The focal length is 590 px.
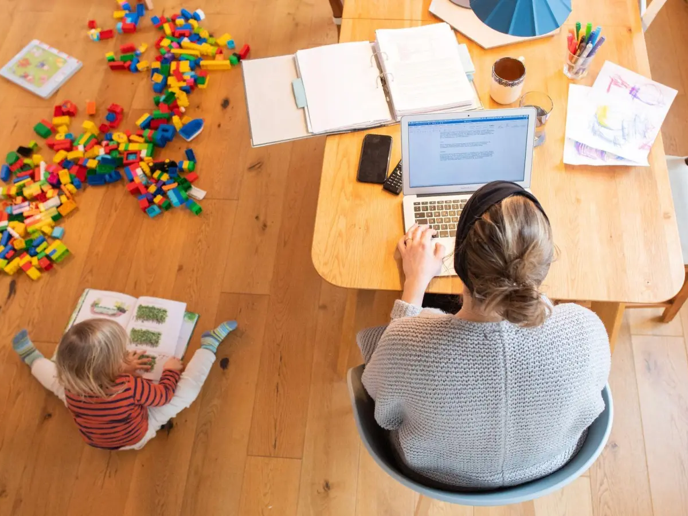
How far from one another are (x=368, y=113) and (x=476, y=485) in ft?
2.91

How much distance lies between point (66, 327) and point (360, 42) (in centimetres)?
140

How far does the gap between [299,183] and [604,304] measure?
123 centimetres

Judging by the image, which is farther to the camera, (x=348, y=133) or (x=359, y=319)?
(x=359, y=319)

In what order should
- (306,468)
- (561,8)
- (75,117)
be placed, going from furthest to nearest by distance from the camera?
(75,117), (306,468), (561,8)

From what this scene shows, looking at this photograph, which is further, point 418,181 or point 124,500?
point 124,500

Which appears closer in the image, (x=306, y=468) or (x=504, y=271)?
(x=504, y=271)

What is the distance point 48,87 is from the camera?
258cm

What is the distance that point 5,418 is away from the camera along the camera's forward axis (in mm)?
1973

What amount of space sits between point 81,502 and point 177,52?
180 centimetres

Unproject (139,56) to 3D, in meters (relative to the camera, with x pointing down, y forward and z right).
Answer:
(-0.88, 2.62, -0.89)

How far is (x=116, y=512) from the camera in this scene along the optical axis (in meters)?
1.82

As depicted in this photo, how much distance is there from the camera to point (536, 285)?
3.04 ft

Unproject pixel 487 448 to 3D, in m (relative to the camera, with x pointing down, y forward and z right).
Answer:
(0.34, 1.03, 0.25)

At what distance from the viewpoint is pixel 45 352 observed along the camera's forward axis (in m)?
2.08

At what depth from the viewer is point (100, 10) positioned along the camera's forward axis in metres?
2.79

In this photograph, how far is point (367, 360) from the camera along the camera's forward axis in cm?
134

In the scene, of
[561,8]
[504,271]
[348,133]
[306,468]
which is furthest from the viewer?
[306,468]

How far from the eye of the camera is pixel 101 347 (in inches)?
63.8

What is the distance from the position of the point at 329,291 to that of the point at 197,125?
90 cm

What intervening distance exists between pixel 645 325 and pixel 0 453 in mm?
2149

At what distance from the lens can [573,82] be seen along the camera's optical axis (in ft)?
4.87

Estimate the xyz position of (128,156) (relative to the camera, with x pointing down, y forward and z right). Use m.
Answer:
(-0.40, 2.36, -0.84)
